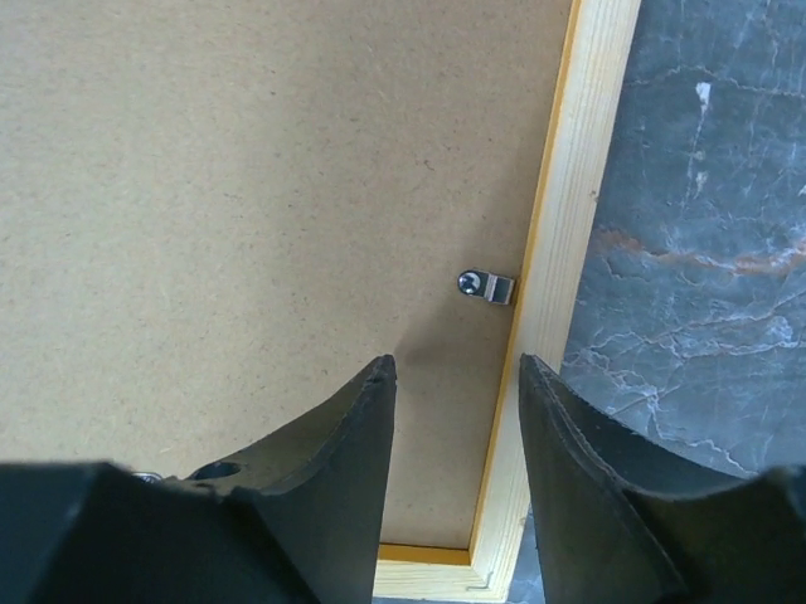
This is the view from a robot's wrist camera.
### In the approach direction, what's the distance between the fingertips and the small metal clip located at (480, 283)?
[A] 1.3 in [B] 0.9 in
[B] 0.9 in

